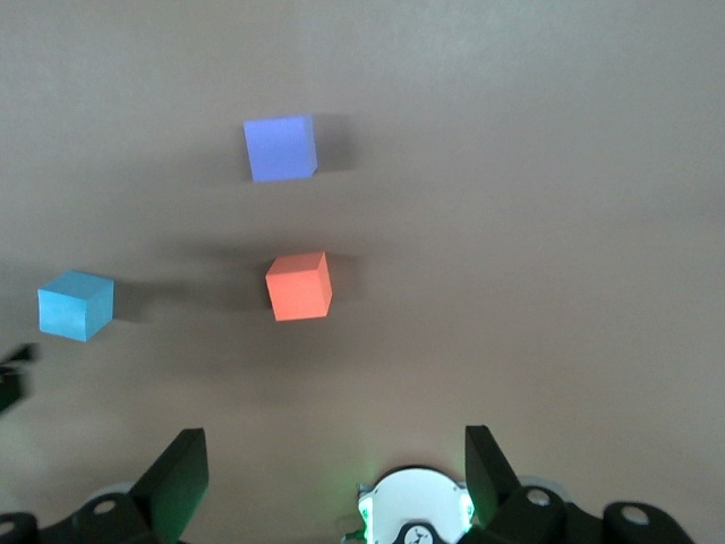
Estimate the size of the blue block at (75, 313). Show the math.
True size: about 8.9 cm
Edges: (75, 271), (75, 339)
Size in pixels = 339 - 271 = 68 px
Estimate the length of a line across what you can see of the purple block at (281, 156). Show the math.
True size: about 5.9 cm
Edges: (277, 118), (284, 179)
Size in pixels = sqrt((284 - 277)^2 + (179 - 118)^2) = 61 px
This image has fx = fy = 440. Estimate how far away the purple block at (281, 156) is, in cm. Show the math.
Distance from the camera = focal length * true size / size in pixels = 440 * 5.9 / 61 = 42.6 cm
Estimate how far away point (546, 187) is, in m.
0.504
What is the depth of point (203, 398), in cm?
65.5
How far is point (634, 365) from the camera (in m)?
0.595
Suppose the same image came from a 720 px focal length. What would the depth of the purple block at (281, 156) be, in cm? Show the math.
Distance from the camera = focal length * true size / size in pixels = 720 * 5.9 / 61 = 69.6 cm
